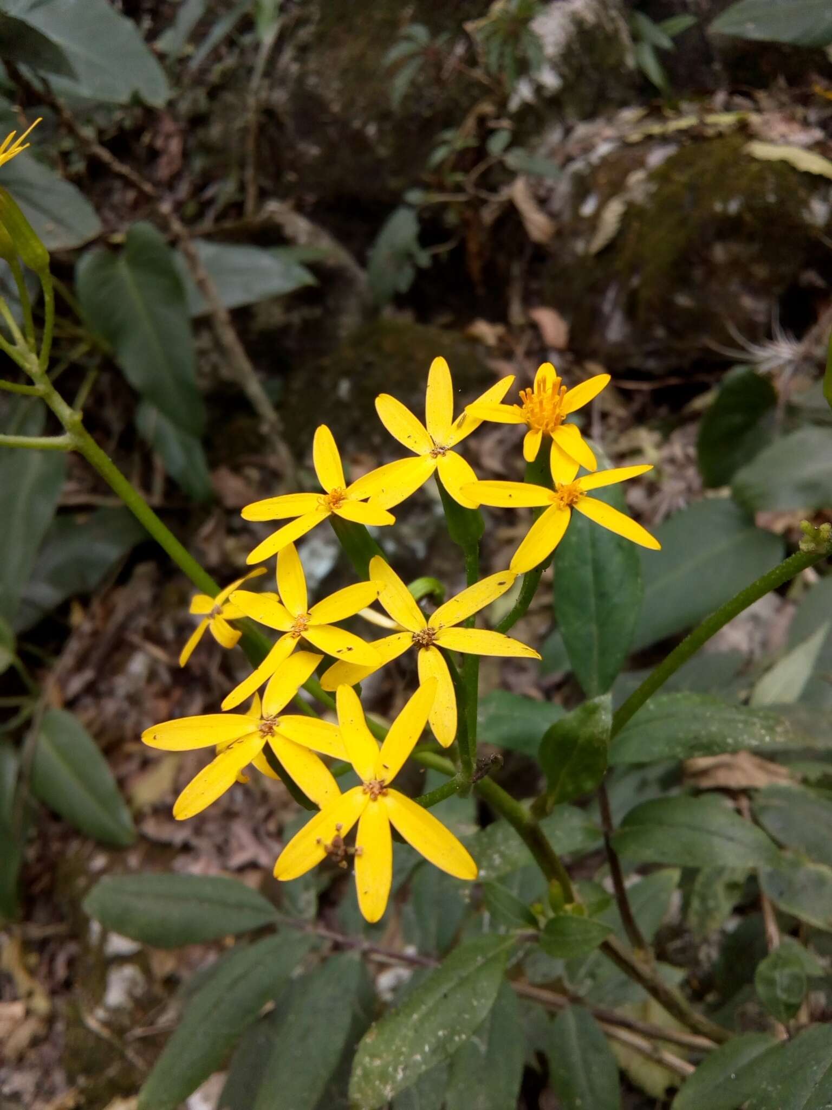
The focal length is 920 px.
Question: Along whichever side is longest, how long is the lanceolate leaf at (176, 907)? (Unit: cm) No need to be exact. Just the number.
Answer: 5

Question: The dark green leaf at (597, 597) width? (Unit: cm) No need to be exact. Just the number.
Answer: 2

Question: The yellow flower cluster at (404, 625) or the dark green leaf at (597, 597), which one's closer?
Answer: yellow flower cluster

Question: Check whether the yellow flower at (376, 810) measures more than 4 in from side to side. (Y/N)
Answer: N

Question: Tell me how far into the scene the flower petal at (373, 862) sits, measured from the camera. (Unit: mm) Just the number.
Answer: 143

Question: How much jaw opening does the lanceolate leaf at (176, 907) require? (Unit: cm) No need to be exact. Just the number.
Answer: 2

